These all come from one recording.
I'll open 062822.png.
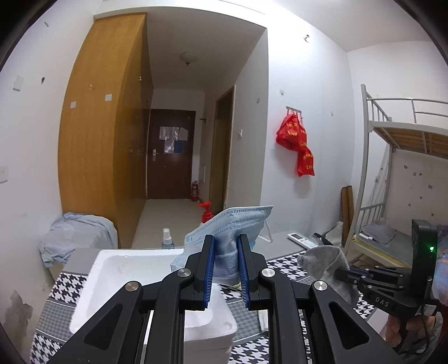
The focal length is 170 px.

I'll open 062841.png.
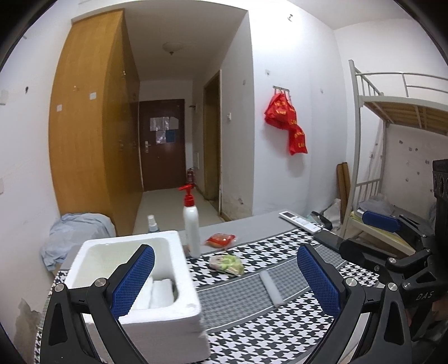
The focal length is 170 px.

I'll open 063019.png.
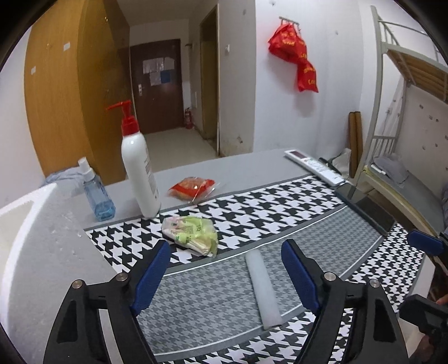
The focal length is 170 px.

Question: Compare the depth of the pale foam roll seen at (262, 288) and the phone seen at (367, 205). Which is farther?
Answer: the phone

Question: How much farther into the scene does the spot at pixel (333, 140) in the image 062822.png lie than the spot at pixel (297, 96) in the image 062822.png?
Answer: approx. 0.31 m

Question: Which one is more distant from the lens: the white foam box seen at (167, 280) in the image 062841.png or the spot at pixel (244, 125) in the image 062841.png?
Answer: the spot at pixel (244, 125) in the image 062841.png

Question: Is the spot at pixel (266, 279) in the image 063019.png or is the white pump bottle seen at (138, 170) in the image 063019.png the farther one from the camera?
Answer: the white pump bottle seen at (138, 170) in the image 063019.png

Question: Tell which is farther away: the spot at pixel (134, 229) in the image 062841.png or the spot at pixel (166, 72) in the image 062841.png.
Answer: the spot at pixel (166, 72) in the image 062841.png

